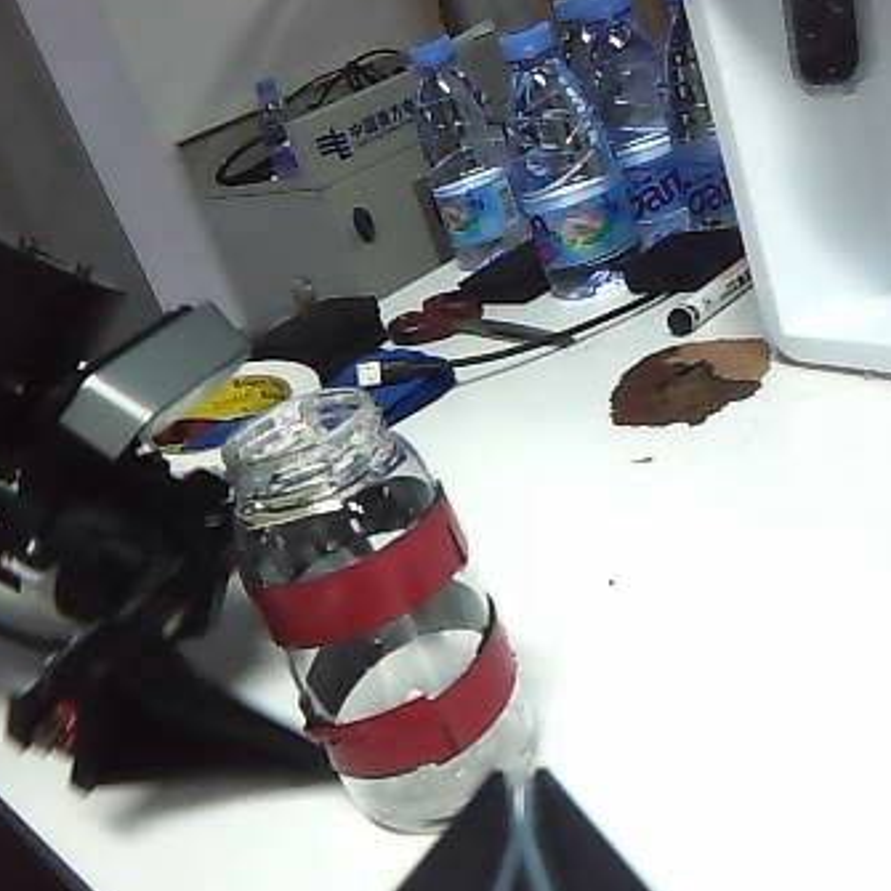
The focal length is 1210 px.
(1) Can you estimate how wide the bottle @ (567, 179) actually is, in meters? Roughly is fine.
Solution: Measured across, the bottle @ (567, 179) comes to 0.06 m.
